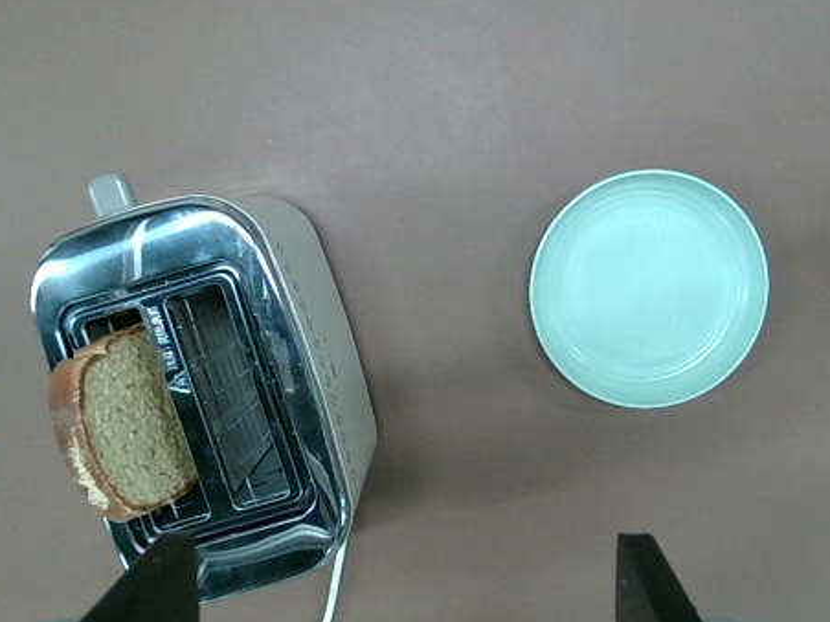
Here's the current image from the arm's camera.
In reality, the larger of the slice and the pale green plate at pixel column 650, row 281 is the pale green plate.
the depth move for the pale green plate at pixel column 650, row 281 to reach the slice, relative to the camera, is closer
For it to be horizontally centred in the picture, the pale green plate at pixel column 650, row 281 would have to travel to the left.
In this shot, the vertical image direction of the toaster with respect to the slice is up.
In image terms, the vertical direction the pale green plate at pixel column 650, row 281 must move to reach the slice is down.
The toaster, compared to the pale green plate at pixel column 650, row 281, appears on the left side in the image.
